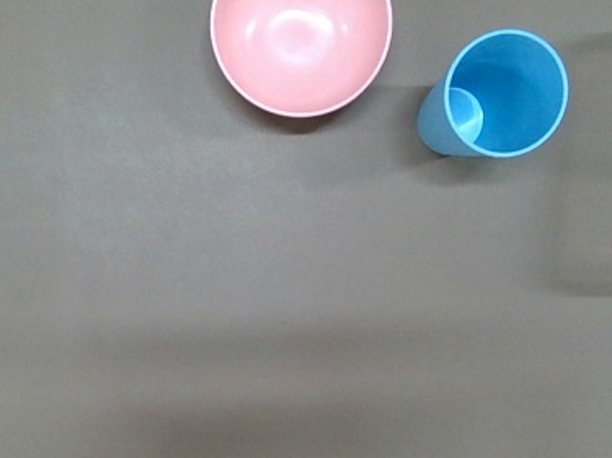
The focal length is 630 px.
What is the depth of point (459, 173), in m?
0.530
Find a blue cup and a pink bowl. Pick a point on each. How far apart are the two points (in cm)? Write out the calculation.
Blue cup: pixel (498, 103), depth ≈ 49.5 cm
Pink bowl: pixel (302, 5), depth ≈ 49.8 cm
Offset in the image plane ≈ 17.3 cm
Depth offset = 49.8 − 49.5 = 0.3 cm
Straight-line distance = √(offset in the image plane² + depth offset²) = √(17.3² + 0.3²) = 17.3 cm
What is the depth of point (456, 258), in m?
0.538
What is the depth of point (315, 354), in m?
0.549
